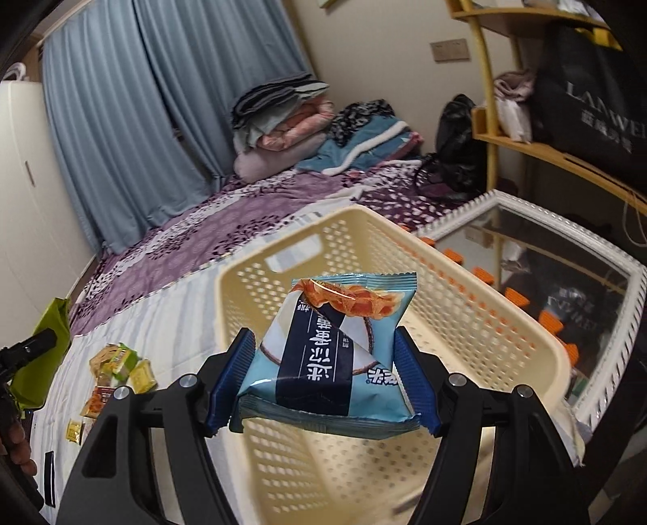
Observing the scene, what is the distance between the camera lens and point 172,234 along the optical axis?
1.132 m

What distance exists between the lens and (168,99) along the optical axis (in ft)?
3.295

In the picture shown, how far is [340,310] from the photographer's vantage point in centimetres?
11.3

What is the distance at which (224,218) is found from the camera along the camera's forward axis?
1.041 meters

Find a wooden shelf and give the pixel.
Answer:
(546, 153)

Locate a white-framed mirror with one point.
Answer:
(546, 282)

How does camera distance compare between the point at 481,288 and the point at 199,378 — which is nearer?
the point at 199,378

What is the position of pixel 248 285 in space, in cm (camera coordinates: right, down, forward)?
(-8.9, 2.3, 29.1)

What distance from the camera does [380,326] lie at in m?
0.109

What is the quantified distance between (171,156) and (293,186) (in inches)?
34.22

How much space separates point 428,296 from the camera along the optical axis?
0.718 feet

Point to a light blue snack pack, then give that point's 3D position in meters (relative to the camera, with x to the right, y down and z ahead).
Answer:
(331, 347), at (0.003, 0.031, 0.092)

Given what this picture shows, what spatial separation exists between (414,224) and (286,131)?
0.945 m

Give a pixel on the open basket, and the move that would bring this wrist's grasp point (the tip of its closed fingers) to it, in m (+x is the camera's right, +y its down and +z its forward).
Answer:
(476, 307), offset (0.112, -0.007, 0.027)

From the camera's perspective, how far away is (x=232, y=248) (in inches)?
30.60

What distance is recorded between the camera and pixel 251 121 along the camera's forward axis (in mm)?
1090

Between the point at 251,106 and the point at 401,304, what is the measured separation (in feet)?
4.205

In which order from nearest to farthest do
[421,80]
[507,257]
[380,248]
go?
[380,248] → [507,257] → [421,80]

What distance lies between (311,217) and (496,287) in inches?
22.70

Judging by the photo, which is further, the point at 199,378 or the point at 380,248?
the point at 380,248

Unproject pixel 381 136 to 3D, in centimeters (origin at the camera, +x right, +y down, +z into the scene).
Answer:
(26.8, -59.2, 100.5)
